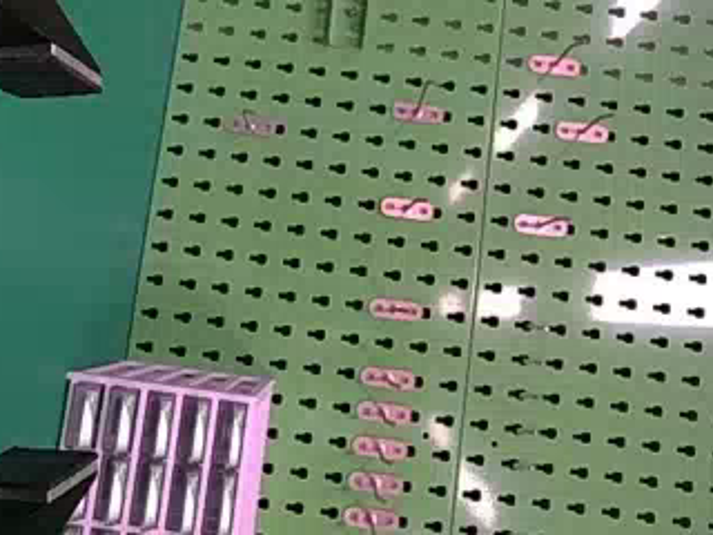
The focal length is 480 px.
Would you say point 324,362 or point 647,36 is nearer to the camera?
point 324,362

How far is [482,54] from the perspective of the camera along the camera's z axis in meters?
0.75

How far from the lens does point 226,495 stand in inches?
20.67

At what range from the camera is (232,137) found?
725 millimetres

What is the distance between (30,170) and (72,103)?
0.318 ft

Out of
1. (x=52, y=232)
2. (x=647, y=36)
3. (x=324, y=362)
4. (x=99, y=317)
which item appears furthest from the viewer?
(x=647, y=36)

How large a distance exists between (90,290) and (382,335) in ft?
1.29

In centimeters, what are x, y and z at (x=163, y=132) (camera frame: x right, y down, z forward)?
(-29.6, -20.7, 72.1)

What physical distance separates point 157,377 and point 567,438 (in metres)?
0.57

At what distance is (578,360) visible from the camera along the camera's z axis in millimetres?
714

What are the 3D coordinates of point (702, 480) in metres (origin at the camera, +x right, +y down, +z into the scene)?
(0.494, 0.304, 0.707)

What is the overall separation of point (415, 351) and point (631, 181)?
1.352ft

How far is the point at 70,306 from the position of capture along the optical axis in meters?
0.53

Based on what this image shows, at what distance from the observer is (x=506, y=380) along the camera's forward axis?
709mm

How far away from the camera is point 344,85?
0.74 meters

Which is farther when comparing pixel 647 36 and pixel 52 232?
pixel 647 36

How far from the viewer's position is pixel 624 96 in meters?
0.75

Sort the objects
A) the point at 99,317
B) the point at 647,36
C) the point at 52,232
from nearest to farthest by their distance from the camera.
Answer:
the point at 52,232 → the point at 99,317 → the point at 647,36

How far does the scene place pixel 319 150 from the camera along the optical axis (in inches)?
28.65

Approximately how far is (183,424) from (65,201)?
11.01 inches

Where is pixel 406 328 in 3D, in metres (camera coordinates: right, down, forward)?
(0.072, 0.090, 0.709)

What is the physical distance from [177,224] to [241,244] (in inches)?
4.06
